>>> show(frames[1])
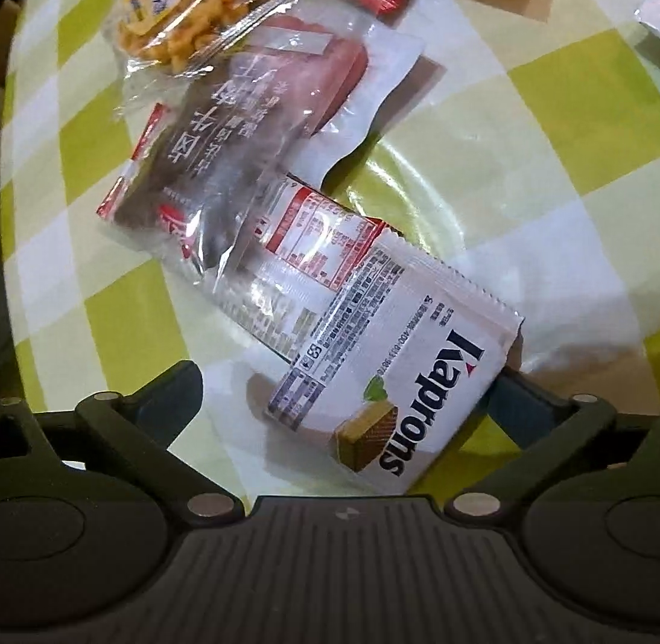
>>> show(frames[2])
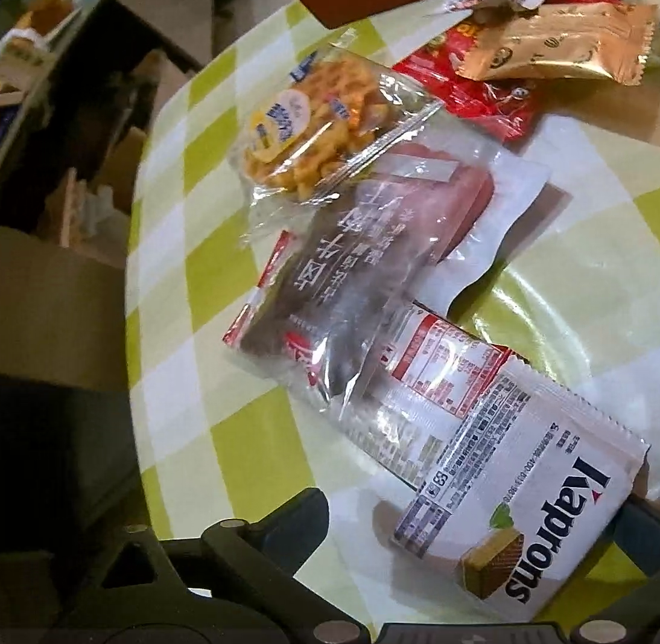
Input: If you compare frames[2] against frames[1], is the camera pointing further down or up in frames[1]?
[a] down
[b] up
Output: [a] down
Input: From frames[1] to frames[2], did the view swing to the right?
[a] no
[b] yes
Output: [a] no
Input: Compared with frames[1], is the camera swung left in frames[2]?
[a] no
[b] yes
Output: [b] yes
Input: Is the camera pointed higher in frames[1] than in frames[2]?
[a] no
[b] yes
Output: [a] no
